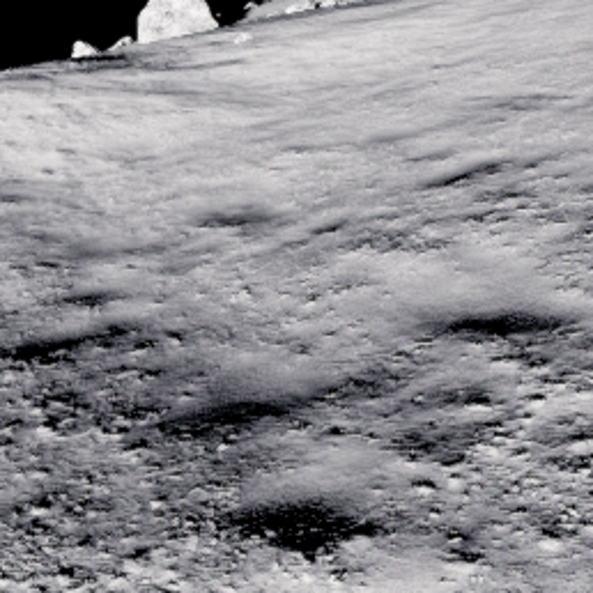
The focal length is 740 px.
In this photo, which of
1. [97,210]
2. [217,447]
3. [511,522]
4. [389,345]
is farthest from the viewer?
[97,210]

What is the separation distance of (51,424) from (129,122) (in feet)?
29.7

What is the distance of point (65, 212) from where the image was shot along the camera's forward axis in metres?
9.74

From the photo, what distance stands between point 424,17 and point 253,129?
7.31 metres

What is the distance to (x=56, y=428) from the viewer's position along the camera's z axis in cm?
495

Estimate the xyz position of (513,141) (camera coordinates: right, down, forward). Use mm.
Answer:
(2517, -1814, 8179)

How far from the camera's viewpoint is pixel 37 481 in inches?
174

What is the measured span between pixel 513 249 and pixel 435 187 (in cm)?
201

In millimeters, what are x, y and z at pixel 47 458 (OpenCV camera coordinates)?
(-1452, 911, 4629)

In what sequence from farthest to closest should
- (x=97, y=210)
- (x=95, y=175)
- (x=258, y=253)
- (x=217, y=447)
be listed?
1. (x=95, y=175)
2. (x=97, y=210)
3. (x=258, y=253)
4. (x=217, y=447)

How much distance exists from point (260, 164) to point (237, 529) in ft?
22.3

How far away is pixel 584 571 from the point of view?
3039mm

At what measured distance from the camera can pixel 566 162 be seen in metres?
7.08

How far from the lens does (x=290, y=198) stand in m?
8.54

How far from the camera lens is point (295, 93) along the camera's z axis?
13.5 m

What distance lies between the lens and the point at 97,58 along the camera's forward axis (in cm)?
1971

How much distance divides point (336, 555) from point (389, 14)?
56.0 feet

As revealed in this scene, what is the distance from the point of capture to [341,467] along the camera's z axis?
3.98 metres

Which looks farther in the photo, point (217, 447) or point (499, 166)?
point (499, 166)

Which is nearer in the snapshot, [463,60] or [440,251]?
[440,251]

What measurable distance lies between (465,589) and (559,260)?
2932 millimetres

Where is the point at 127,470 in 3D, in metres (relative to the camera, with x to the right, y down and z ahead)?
(-0.92, 0.93, 4.35)

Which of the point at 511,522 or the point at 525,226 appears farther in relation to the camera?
the point at 525,226
